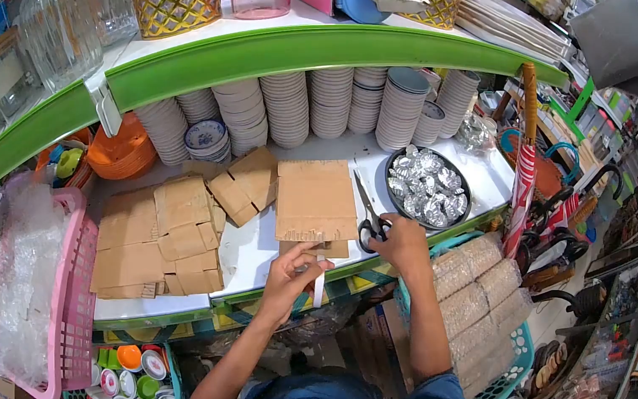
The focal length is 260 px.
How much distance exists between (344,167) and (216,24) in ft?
1.06

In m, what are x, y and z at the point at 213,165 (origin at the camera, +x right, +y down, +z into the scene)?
(-0.207, -0.068, 0.479)

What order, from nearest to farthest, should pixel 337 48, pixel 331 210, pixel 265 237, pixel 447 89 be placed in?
pixel 337 48 → pixel 331 210 → pixel 265 237 → pixel 447 89

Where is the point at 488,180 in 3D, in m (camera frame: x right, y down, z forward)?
(0.481, -0.050, 0.612)

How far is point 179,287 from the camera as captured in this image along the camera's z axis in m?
0.38

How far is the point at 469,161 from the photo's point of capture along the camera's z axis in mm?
657

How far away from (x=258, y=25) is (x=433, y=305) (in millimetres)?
421

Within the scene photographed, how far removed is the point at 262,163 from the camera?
0.49 m

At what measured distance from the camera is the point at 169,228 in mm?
359

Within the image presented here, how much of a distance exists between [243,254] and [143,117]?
33.0 cm

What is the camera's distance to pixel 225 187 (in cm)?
44.2

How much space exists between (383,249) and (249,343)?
252 mm

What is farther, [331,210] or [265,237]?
[265,237]

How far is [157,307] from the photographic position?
353 millimetres

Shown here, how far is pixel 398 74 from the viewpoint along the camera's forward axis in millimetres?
452

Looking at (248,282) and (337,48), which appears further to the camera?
(248,282)

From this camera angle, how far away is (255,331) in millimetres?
322

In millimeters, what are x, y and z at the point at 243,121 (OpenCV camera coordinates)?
(-148, -154, 478)

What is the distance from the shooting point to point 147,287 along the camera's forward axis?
351 millimetres

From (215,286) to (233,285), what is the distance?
0.03 meters

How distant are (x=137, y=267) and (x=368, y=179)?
0.50 metres

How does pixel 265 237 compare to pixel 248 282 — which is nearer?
pixel 248 282

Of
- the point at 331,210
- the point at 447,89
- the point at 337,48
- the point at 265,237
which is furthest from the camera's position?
the point at 447,89
